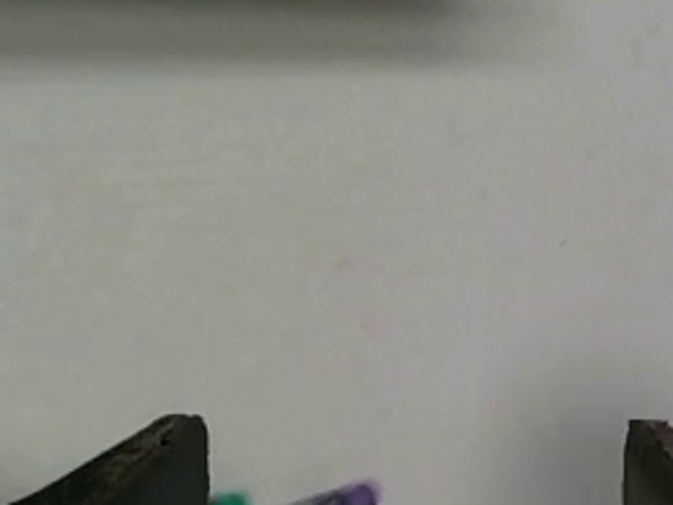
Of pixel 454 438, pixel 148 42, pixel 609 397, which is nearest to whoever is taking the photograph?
pixel 148 42

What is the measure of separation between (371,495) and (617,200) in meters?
0.195

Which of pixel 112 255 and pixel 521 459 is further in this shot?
pixel 521 459

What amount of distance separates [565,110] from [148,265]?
0.214 metres

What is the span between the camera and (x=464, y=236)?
1.203ft

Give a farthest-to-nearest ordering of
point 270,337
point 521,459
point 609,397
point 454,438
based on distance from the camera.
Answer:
point 609,397
point 521,459
point 454,438
point 270,337

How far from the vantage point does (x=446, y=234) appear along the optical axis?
1.183 ft

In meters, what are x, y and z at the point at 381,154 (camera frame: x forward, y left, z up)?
(0.336, -0.015, 0.032)

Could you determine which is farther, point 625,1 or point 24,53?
point 625,1

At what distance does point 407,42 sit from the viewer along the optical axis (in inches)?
13.70

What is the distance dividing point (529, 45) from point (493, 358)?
125mm

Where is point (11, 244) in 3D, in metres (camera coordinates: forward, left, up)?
(0.245, 0.075, 0.001)

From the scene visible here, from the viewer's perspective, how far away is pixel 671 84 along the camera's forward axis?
48.8 centimetres

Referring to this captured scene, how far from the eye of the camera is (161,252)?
0.274 m

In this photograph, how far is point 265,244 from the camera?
29.9 cm

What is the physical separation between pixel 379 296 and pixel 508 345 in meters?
0.076

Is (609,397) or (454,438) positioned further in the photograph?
(609,397)

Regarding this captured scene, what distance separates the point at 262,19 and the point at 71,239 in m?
0.090

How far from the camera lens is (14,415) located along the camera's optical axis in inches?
9.58

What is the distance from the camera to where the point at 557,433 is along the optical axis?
0.410 meters

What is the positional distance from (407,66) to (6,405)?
0.577 ft

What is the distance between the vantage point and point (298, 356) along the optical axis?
12.10 inches

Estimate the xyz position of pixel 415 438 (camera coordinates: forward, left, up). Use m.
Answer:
(0.344, -0.027, -0.064)
